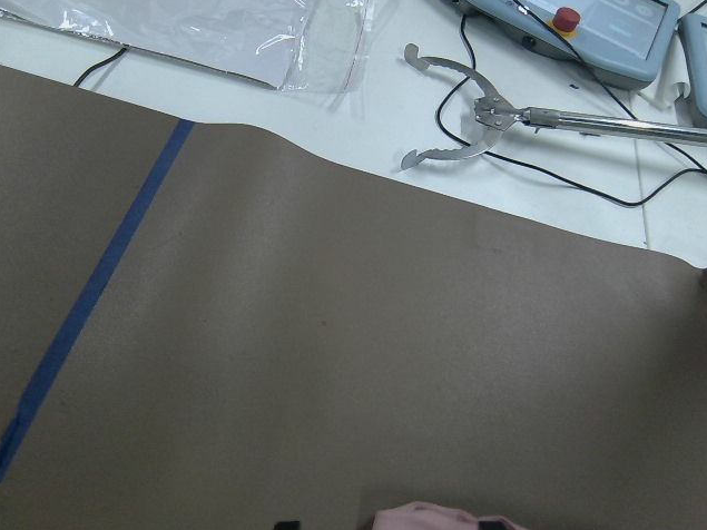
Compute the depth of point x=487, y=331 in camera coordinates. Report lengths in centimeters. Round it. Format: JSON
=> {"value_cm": 30}
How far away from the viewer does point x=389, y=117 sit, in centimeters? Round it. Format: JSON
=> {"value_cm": 53}
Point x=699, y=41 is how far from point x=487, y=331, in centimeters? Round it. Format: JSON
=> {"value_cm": 61}
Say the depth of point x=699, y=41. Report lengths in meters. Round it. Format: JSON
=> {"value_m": 0.66}
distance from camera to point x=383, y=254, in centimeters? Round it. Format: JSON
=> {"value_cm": 31}
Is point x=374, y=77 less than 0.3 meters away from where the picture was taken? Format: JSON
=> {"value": false}
